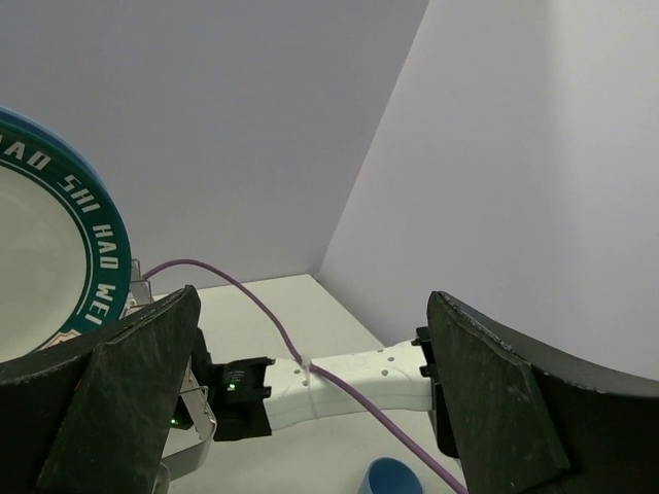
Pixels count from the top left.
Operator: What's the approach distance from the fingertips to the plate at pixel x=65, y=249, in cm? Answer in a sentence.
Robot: The plate at pixel x=65, y=249 lies ahead of the gripper tips, along the gripper axis, by 9.5 centimetres.
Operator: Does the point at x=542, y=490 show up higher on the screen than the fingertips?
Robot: No.
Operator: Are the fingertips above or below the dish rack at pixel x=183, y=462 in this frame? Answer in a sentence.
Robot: In the frame, the fingertips are above the dish rack at pixel x=183, y=462.
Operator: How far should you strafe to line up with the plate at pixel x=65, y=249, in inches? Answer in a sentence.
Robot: To line the gripper up with the plate at pixel x=65, y=249, it needs to move 7.1 inches left.
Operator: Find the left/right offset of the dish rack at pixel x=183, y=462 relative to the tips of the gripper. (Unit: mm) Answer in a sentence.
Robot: The horizontal offset in the image from the tool tip to the dish rack at pixel x=183, y=462 is 80 millimetres left.
